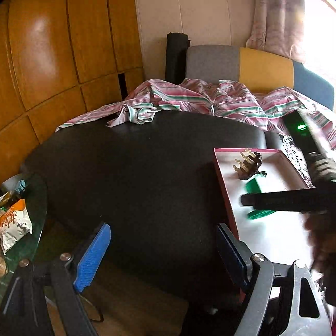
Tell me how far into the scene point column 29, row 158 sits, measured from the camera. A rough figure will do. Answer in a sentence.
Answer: In this image, the depth of point column 29, row 158 is roughly 47 cm.
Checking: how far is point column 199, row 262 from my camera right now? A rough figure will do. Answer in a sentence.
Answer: Point column 199, row 262 is at a depth of 19 cm.
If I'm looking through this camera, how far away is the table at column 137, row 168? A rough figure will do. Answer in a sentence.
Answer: The distance from the camera to the table at column 137, row 168 is 36 cm.
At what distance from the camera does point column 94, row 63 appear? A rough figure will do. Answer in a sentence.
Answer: As far as I can tell, point column 94, row 63 is 81 cm from the camera.
